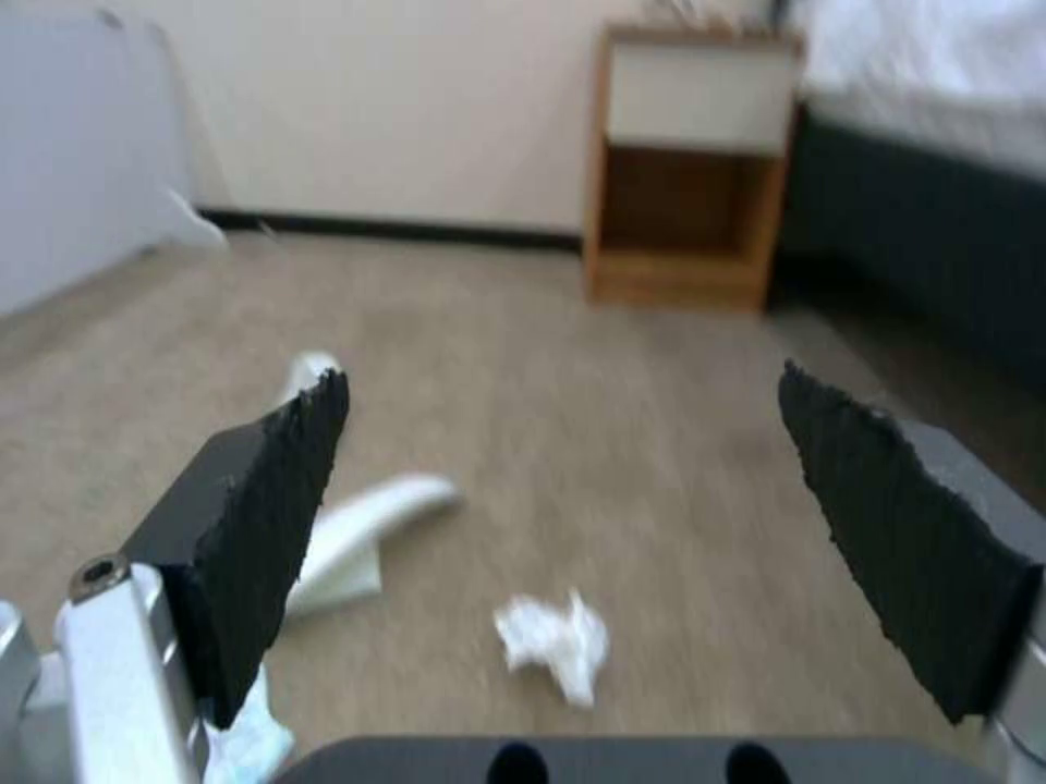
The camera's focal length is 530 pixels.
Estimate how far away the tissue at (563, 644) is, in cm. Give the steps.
Real size ~ 10.8 cm
Edges: (495, 626), (605, 656)
Apparent size = sqrt((605 - 495)**2 + (656 - 626)**2) = 114 px
Depth = focal length * real size / apparent size = 530 * 10.8 / 114 = 50.2 cm
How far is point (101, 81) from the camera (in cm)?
119.6
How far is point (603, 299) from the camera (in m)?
1.24
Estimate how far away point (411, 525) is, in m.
0.66
